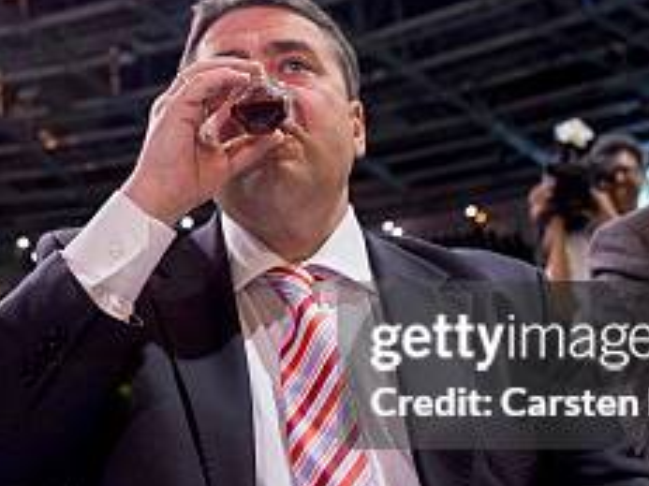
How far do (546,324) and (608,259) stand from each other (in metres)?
0.24

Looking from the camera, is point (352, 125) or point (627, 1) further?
point (627, 1)

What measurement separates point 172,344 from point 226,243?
0.22m

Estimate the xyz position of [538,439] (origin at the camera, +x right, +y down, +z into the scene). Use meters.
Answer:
(0.27, 0.25, 1.41)

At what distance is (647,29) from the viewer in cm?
1266

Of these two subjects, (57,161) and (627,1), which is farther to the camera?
(57,161)

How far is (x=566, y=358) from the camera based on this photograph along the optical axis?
141cm

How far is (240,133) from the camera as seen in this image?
1308 millimetres

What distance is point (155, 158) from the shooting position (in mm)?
1229

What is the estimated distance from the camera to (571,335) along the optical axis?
1439mm

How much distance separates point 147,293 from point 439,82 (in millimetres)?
13239

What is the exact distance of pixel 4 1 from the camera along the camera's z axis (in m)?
12.9

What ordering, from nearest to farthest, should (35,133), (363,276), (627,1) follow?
1. (363,276)
2. (627,1)
3. (35,133)

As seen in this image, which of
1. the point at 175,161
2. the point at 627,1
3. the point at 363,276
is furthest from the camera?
the point at 627,1

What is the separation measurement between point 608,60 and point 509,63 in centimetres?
119

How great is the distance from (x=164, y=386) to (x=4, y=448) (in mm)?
216

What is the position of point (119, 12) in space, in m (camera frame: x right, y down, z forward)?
(-2.66, -3.00, 13.16)

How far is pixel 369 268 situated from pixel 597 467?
393 millimetres

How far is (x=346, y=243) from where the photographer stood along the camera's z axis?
5.02 feet

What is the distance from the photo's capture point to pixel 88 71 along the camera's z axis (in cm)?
1450

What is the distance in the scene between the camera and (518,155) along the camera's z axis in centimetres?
1607

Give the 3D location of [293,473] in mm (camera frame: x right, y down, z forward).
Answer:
(-42, 285, 1320)
